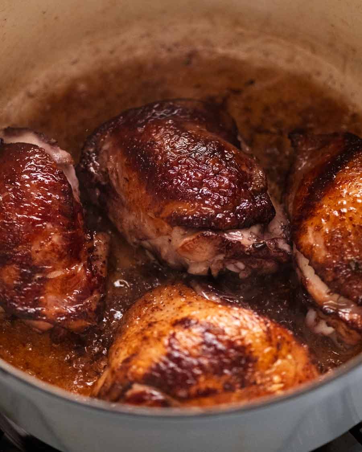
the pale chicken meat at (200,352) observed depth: 19.8 inches
